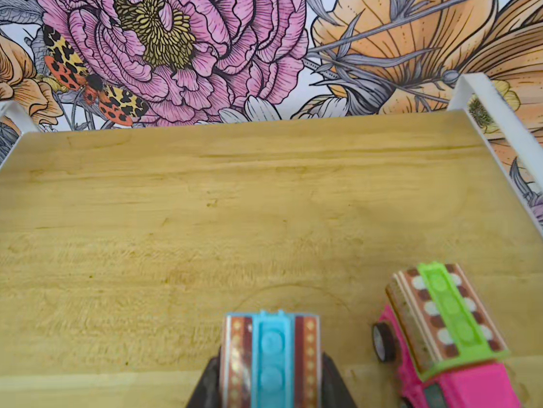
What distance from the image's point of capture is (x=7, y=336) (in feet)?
0.452

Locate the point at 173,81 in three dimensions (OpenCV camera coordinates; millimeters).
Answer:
(-130, -151, 424)

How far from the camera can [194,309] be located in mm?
141

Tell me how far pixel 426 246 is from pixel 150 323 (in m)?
0.126

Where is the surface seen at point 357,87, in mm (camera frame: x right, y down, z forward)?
(98, -124, 363)

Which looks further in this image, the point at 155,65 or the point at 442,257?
the point at 155,65

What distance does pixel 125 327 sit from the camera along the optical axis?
0.138 metres

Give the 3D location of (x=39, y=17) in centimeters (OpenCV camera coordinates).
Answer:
(-29.4, -22.2, 40.2)

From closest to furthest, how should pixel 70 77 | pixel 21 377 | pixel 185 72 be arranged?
pixel 21 377 < pixel 185 72 < pixel 70 77

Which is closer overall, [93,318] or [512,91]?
[93,318]

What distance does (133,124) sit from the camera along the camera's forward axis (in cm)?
50.7

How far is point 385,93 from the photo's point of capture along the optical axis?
1.181 ft

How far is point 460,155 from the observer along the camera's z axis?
185 millimetres

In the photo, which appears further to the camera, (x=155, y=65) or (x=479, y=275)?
(x=155, y=65)

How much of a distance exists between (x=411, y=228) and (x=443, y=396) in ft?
0.251

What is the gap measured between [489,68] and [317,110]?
0.590 feet

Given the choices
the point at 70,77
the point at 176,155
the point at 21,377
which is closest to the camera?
the point at 21,377

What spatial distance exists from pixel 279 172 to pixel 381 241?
0.210 feet

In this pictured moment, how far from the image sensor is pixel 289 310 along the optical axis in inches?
5.47

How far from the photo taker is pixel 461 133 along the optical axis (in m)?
0.195

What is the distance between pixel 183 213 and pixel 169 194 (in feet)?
0.052

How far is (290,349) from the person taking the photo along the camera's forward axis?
0.271ft

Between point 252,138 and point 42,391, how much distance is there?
5.82 inches
